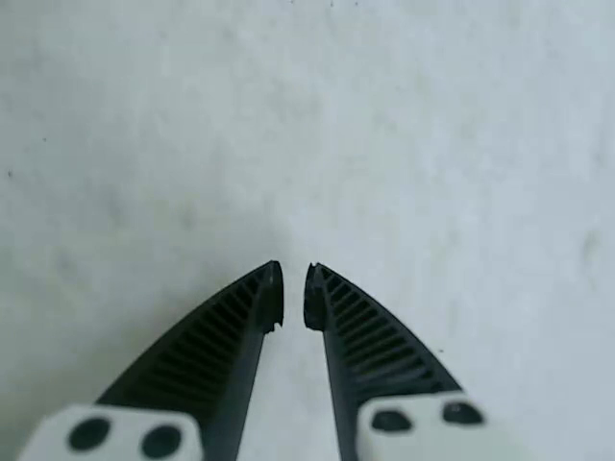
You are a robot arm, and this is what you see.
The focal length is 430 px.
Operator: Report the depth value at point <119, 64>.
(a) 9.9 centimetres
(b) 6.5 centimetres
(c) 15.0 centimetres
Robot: (c)
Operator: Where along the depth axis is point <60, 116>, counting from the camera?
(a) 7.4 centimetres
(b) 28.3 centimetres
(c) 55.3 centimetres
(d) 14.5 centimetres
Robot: (d)
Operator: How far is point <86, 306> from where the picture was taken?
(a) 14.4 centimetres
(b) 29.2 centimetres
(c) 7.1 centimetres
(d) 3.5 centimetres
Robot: (a)
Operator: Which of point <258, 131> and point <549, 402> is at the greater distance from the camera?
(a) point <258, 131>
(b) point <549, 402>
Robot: (b)
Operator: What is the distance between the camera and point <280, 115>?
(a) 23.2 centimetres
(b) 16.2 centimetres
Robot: (b)
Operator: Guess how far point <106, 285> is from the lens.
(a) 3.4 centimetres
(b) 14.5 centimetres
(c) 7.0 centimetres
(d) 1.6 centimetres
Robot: (b)
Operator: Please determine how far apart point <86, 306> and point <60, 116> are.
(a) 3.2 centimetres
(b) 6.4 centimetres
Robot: (b)
